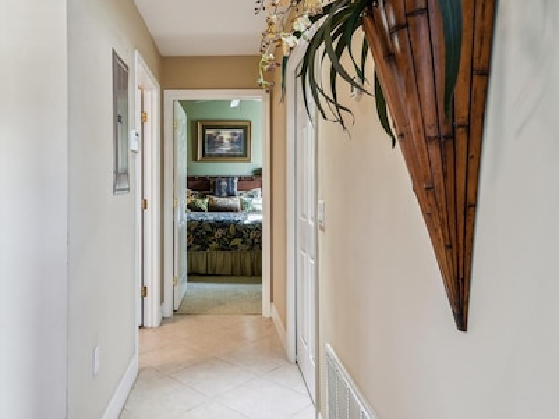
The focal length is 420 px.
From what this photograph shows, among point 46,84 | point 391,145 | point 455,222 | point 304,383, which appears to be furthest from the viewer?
point 304,383

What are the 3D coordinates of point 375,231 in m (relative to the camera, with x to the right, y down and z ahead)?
(0.27, 0.06, 1.27)

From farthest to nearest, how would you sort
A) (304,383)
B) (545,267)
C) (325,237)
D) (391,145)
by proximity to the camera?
1. (304,383)
2. (325,237)
3. (391,145)
4. (545,267)

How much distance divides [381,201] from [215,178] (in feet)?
19.7

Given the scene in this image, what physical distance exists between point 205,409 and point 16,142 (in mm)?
1696

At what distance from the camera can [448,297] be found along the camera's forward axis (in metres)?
0.85

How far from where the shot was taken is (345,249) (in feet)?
5.19

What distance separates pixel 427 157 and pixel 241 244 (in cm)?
457

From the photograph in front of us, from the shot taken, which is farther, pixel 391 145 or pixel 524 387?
pixel 391 145

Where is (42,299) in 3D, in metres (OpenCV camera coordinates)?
(-0.82, 0.31, 1.36)

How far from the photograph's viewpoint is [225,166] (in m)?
7.23

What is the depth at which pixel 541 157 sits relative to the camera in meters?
0.63

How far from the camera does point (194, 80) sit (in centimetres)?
355

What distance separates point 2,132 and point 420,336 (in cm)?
142

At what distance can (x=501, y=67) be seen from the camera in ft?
2.25

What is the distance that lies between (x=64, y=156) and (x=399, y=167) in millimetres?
1066

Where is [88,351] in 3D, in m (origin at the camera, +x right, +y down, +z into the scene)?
(-0.78, 0.58, 1.65)

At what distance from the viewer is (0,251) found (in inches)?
53.0

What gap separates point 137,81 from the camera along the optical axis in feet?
8.28

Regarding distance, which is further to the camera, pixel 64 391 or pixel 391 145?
pixel 64 391

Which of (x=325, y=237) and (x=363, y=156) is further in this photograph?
(x=325, y=237)

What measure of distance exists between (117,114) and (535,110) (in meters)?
1.87

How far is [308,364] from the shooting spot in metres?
2.58
